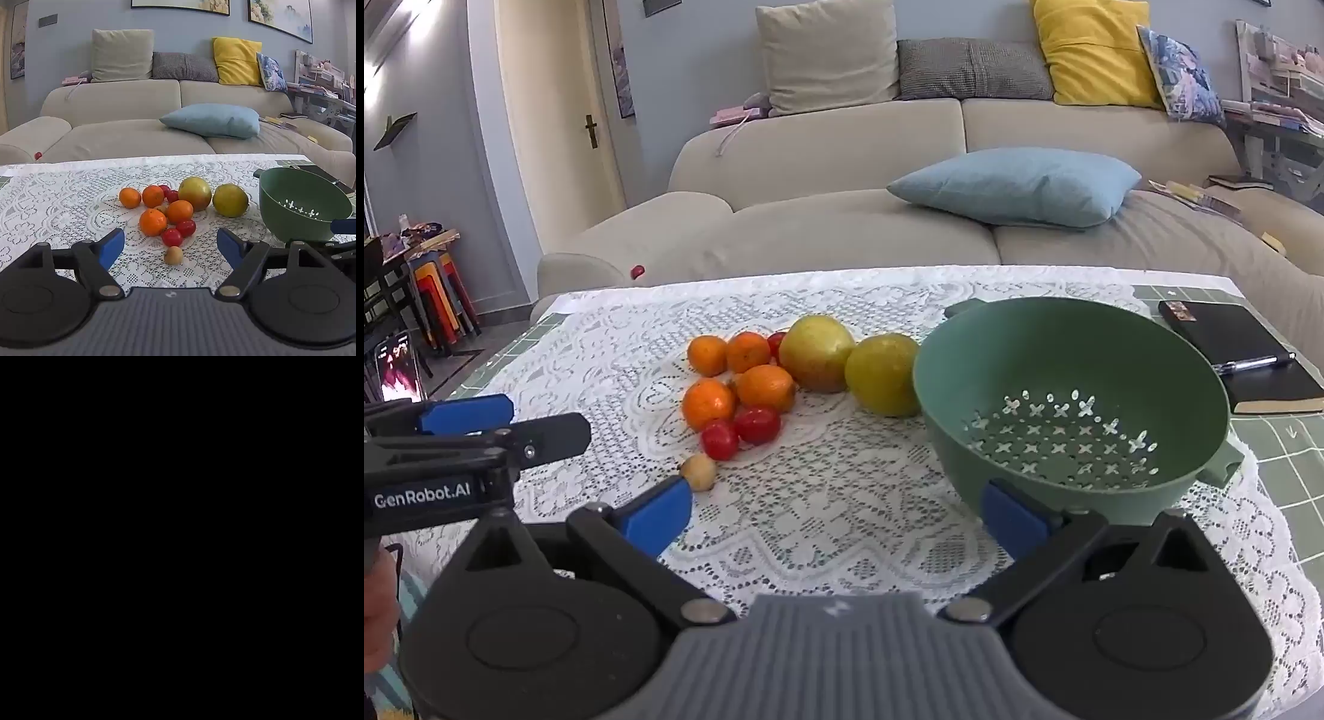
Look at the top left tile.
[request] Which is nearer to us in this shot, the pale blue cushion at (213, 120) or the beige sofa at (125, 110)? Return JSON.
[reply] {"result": "pale blue cushion"}
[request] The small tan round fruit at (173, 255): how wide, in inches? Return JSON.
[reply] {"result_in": 1.1}
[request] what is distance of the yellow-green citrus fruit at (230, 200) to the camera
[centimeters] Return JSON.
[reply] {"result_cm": 35.7}
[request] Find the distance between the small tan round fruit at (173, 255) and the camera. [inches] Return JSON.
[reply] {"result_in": 10.7}
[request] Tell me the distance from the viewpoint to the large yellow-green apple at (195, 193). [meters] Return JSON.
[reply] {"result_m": 0.369}
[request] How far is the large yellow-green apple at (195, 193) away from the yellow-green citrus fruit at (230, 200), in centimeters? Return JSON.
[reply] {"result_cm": 6.6}
